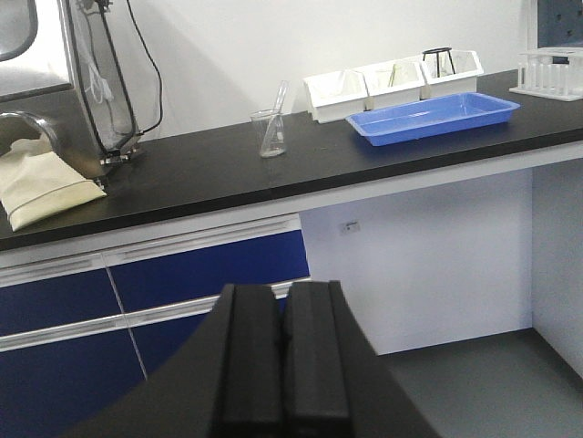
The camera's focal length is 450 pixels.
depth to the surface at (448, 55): 131 centimeters
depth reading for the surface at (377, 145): 95 centimeters
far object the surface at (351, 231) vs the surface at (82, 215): The surface at (351, 231)
